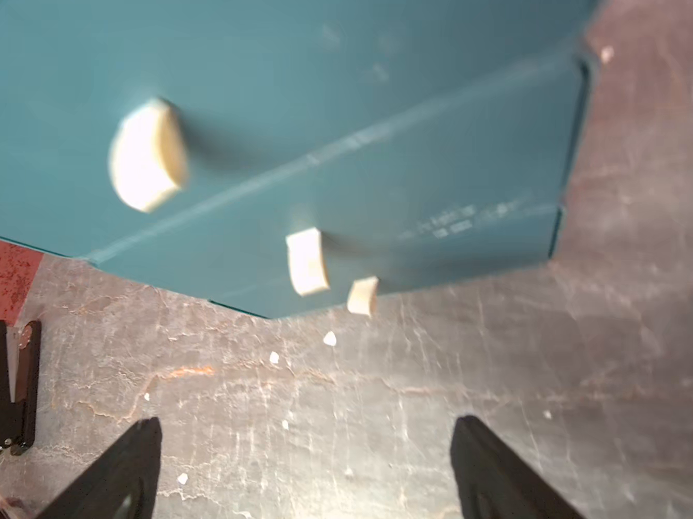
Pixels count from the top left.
viewer distance to the point at [239, 265] (metres):
0.16
camera-to-point at [343, 95] distance (metres):
0.08
the point at [569, 304] z distance from camera (metres):
0.20
point-to-point distance the point at [343, 95]–the point at [365, 281] (metres):
0.13
